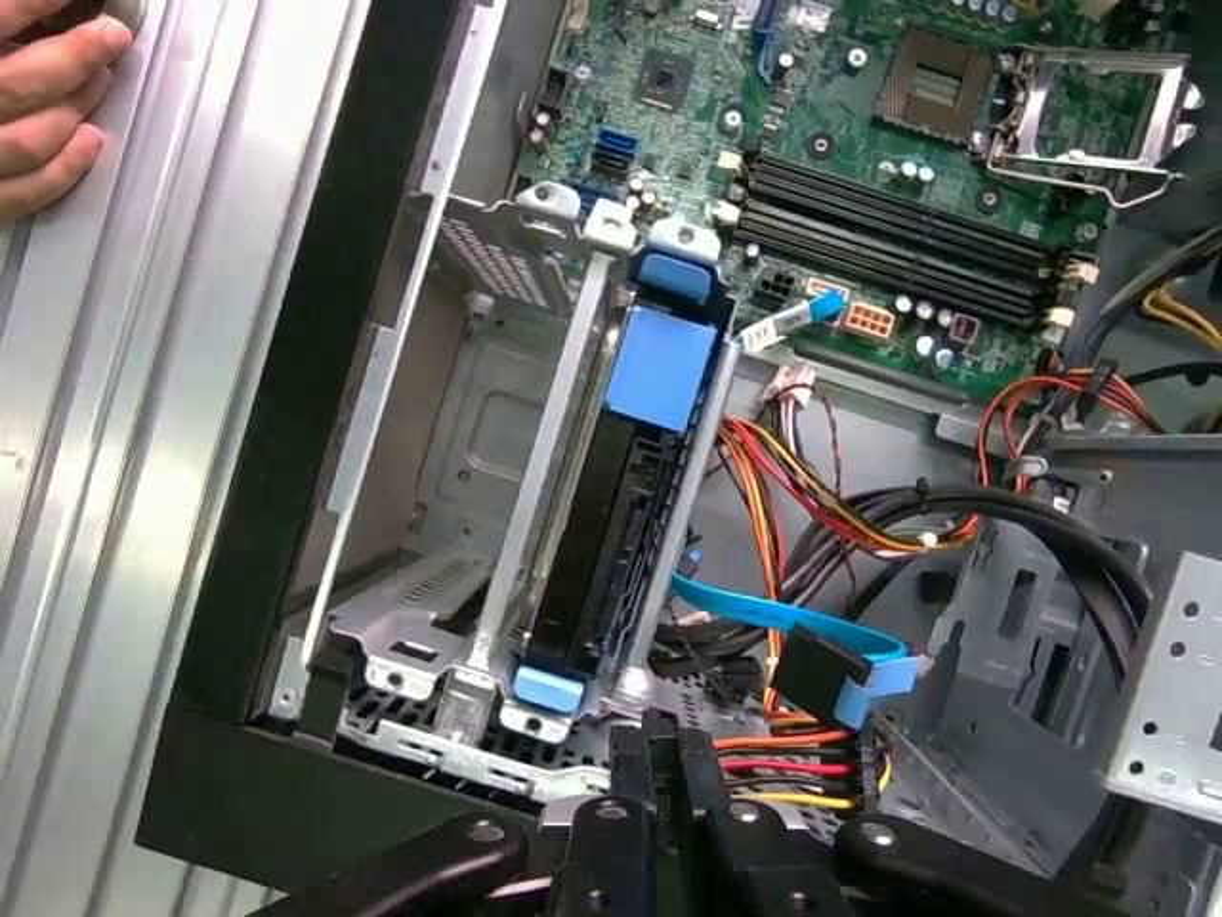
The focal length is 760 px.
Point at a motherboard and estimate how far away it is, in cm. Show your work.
Pixel: (816, 128)
Opposite edges: (550, 64), (1112, 211)
Apparent span = sqrt((1112 - 550)^2 + (211 - 64)^2) = 581 px
Real span ≈ 24.4 cm
Depth = focal length * real span / apparent span = 760 * 24.4 / 581 = 31.9 cm
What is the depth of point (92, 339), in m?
0.343
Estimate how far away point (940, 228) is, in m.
0.313
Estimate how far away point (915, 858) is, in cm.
10.0
